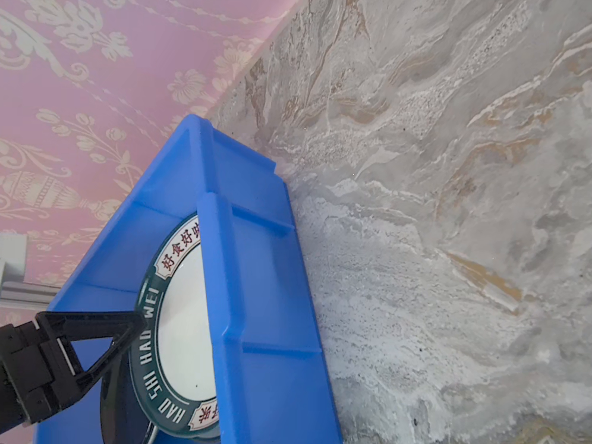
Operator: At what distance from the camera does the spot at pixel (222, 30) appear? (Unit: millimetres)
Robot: 459
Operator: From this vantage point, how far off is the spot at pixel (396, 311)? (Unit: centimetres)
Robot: 24.7
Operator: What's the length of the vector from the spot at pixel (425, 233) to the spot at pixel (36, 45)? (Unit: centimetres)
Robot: 43.3
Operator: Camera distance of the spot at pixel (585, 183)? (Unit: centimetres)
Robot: 19.1
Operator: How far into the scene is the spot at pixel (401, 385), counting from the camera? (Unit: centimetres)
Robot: 23.1
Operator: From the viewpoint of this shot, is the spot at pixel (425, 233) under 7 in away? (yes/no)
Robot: no
